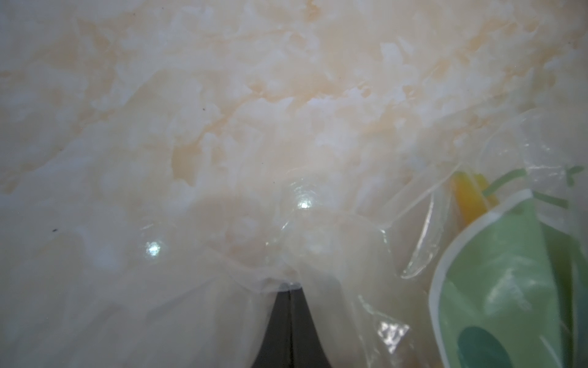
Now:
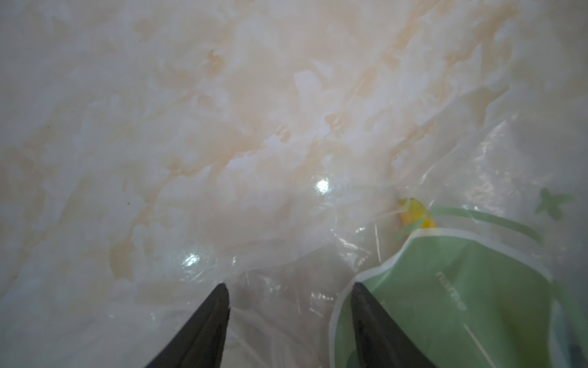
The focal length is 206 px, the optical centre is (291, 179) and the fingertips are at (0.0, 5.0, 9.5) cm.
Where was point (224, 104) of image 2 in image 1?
[315, 48]
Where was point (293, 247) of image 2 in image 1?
[358, 193]
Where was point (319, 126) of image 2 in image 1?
[397, 93]
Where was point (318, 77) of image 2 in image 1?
[401, 52]
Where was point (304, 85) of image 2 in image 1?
[388, 54]
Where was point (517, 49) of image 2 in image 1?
[560, 80]
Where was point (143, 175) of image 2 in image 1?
[224, 87]
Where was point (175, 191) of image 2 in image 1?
[254, 111]
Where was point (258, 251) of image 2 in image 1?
[325, 187]
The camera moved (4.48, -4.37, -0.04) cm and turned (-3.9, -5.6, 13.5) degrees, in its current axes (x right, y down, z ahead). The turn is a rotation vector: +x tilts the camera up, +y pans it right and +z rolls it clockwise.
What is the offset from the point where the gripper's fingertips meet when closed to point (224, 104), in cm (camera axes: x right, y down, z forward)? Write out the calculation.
In image 1: (315, 48)
Lens distortion: small
Without the rotation = (315, 48) rotated by (3.9, 5.6, -13.5) degrees = (302, 22)
Shift in y = 22 - 104 = -82 px
Pixels from centre = 22 - 179 = -157 px
Depth = (focal length * move down - pixels from centre * move ahead) / shift = (206 * (-4.37) - (-157) * (-0.04)) / (-82) = (-900.22 - 6.28) / (-82) = -906.5 / (-82) = 11.1 cm
Right of the camera: about -3.5 cm
Down from the camera: about -3.7 cm
From the fingertips = (right, down, depth) - fingertips = (-3.5, -3.7, 11.1) - (0.0, 5.0, 9.5) = (-3.5, -8.7, 1.6) cm
Is that point where the fingertips would close? no
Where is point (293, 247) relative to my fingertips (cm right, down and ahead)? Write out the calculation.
In image 1: (358, 193)
Lens distortion: small
Without the rotation = (358, 193) rotated by (3.9, 5.6, -13.5) degrees = (381, 160)
Shift in x = 381 - 293 = 88 px
Pixels from centre = 381 - 291 = 90 px
Depth = (focal length * move right - pixels from centre * move ahead) / shift = (206 * 4.48 - 90 * (-0.04)) / 88 = (922.88 - (-3.6)) / 88 = 926.48 / 88 = 10.5 cm
Right of the camera: about 0.1 cm
Down from the camera: about 3.2 cm
From the fingertips = (right, down, depth) - fingertips = (0.1, 3.2, 10.5) - (0.0, 5.0, 9.5) = (0.1, -1.8, 1.0) cm
Is that point where the fingertips would close? no
